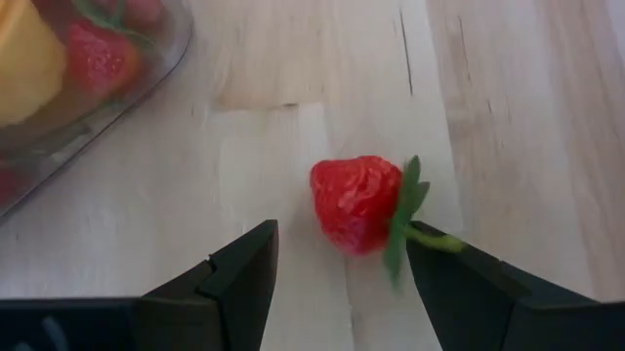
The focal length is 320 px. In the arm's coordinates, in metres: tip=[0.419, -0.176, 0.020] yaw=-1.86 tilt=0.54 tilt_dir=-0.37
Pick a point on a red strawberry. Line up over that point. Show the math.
Red strawberry: pixel (356, 203)
Going straight down, the gripper lands at: (344, 233)
Error right in the picture ≈ 0.003 m
Error up in the picture ≈ 0.009 m
Picture right, in the arm's axes = (cos(yaw), sin(yaw)) = (cos(-1.86), sin(-1.86)) = (-0.285, -0.958)
Picture up, in the arm's axes = (-sin(yaw), cos(yaw)) = (0.958, -0.285)
Move = error right × picture right + error up × picture up = 0.003 × (-0.285, -0.958) + 0.009 × (0.958, -0.285) = (0.008, -0.005) m
New position = tip + move = (0.419, -0.176) + (0.008, -0.005) = (0.427, -0.181) m
Distance to move = √(0.008² + (-0.005)²) = 0.009 m
Lined up before moving (within 0.02 m)? 0.009 < 0.02, so yes
